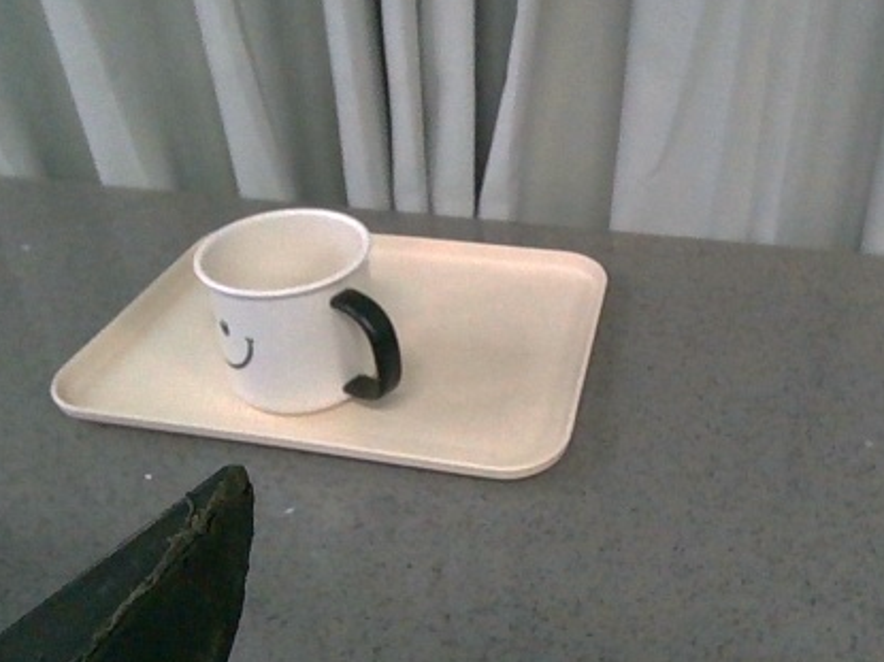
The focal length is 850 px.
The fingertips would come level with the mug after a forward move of 30.0 cm.
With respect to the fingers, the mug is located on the left.
